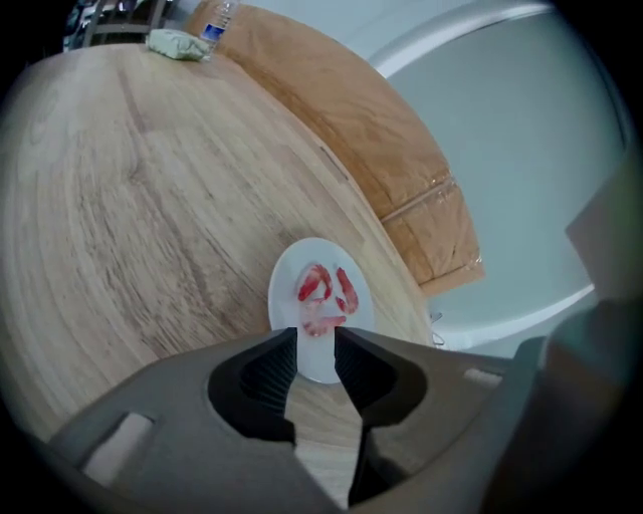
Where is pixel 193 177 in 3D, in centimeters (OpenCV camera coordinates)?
(-11.8, -7.4, 10.8)

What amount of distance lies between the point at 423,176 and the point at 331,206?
1.113 ft

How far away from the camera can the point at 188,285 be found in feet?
0.277

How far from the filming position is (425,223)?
1.426 feet

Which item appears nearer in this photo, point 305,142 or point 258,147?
point 258,147

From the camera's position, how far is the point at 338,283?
17.9cm

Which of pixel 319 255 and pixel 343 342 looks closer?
pixel 343 342

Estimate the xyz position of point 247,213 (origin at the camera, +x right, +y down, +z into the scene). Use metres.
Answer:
(-0.072, -0.042, 0.139)

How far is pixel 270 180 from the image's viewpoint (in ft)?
0.585

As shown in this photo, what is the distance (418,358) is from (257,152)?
0.266 metres

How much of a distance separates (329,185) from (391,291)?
0.259 meters

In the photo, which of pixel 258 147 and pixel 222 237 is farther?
pixel 258 147

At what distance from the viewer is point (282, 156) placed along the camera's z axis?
0.218 m

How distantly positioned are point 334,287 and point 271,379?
0.117 metres

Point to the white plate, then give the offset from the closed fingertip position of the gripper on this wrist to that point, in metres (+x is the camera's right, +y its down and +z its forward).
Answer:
(287, 302), offset (-0.036, -0.013, 0.017)

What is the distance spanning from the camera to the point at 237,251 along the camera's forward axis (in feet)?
0.392

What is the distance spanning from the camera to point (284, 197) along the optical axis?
18.5 cm

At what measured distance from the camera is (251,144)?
17.8 cm
